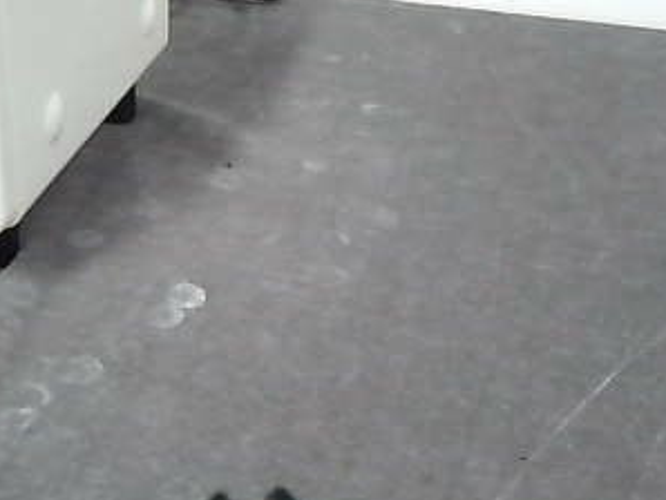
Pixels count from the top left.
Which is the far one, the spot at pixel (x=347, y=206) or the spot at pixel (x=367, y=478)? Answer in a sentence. When the spot at pixel (x=347, y=206) and the spot at pixel (x=367, y=478) are compared by camera distance, the farther is the spot at pixel (x=347, y=206).
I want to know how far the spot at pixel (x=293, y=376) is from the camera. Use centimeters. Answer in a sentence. The estimated depth of the spot at pixel (x=293, y=376) from the camera is 33.8cm.
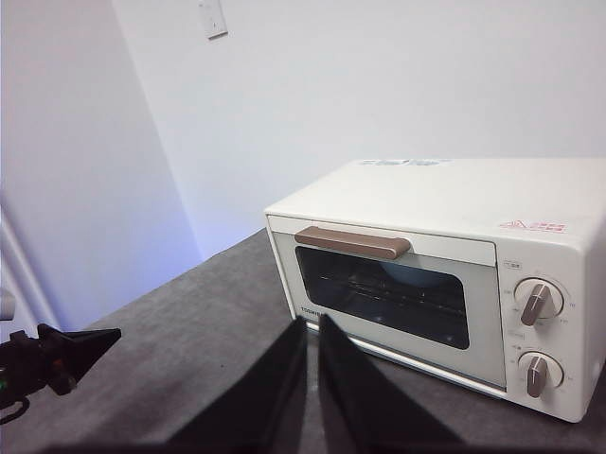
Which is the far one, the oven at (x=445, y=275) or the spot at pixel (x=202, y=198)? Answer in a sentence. When the oven at (x=445, y=275) and the spot at pixel (x=202, y=198) are compared by camera distance, the farther is the spot at pixel (x=202, y=198).
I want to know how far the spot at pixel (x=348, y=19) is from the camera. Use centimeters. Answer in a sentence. The estimated depth of the spot at pixel (x=348, y=19) from the camera is 78.8cm.
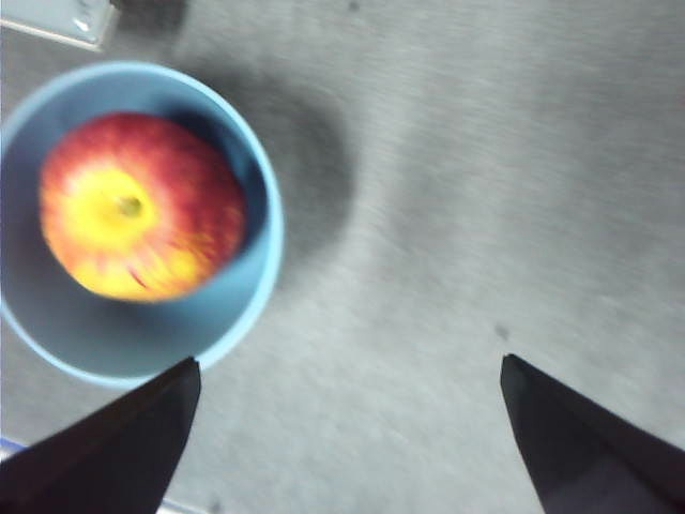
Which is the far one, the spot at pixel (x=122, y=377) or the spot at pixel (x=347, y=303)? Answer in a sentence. When the spot at pixel (x=122, y=377) and the spot at pixel (x=347, y=303) are compared by camera distance, the farther is the spot at pixel (x=347, y=303).
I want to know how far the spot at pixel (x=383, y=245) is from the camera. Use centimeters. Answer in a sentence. The estimated depth of the spot at pixel (x=383, y=245) from the camera is 22.9cm.
